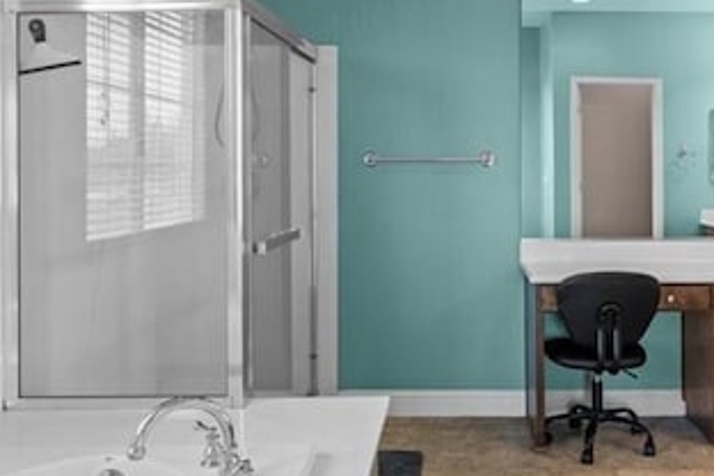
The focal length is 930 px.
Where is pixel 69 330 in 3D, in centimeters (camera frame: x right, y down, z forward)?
(-85, 27, 295)

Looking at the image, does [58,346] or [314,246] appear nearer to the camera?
[58,346]

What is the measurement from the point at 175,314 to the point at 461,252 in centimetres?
188

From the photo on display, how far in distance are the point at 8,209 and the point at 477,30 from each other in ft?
7.77

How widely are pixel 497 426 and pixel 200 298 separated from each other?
1995 mm

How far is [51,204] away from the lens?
291 cm

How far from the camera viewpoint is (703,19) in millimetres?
4205

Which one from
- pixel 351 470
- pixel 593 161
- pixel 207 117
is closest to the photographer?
pixel 351 470

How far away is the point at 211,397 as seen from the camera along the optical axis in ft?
9.51

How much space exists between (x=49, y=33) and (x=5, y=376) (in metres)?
1.02

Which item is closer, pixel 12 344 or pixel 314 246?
pixel 12 344

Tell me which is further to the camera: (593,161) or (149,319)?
(593,161)

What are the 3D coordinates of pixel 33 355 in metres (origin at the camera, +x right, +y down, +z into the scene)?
(-0.95, 0.34, 2.95)

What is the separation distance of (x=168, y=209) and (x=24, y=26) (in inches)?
27.4

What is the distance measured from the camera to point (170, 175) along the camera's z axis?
2863mm

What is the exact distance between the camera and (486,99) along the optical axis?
4399 millimetres

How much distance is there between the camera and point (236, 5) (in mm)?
2716

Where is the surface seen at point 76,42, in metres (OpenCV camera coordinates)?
(-0.83, -0.59, 2.86)

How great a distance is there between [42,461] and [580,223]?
9.05 ft

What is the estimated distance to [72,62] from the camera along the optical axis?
113 inches

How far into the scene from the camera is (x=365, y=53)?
4.43m

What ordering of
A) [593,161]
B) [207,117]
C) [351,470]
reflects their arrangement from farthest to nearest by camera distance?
1. [593,161]
2. [207,117]
3. [351,470]

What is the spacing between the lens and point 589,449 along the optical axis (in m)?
3.84
